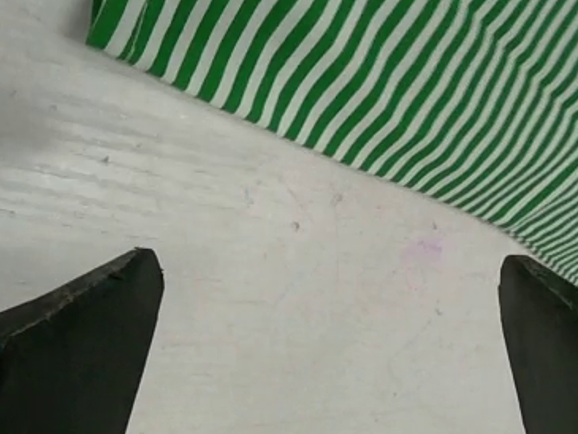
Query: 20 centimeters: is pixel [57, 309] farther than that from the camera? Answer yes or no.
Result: No.
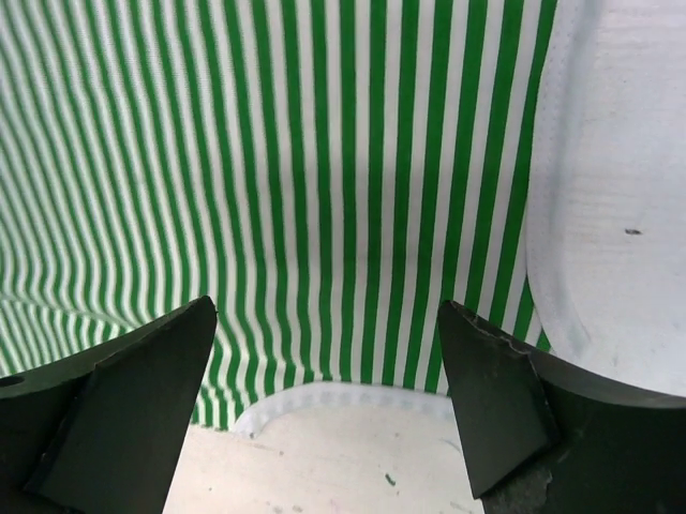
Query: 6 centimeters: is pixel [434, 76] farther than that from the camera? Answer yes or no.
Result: Yes.
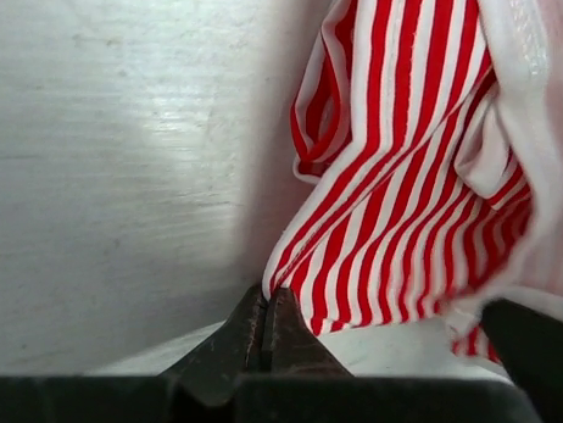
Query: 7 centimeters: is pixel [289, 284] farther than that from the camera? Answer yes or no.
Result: Yes.
